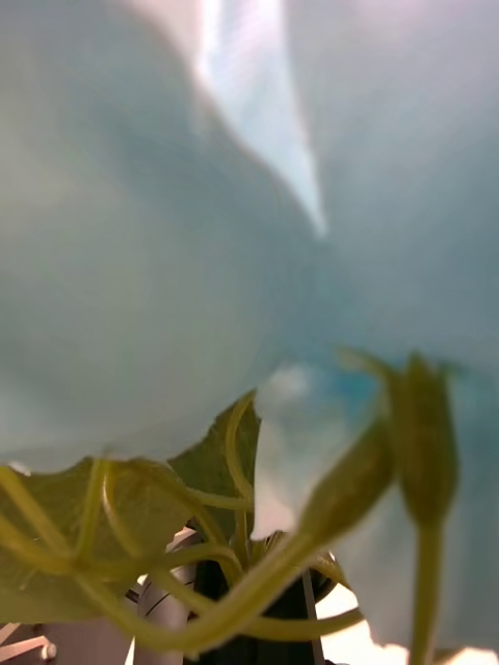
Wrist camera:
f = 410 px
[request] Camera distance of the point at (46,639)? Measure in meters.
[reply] Around 1.874m.
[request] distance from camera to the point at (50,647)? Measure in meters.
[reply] Estimated at 1.832m.
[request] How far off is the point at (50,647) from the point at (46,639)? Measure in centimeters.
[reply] About 5.8cm, straight-line.
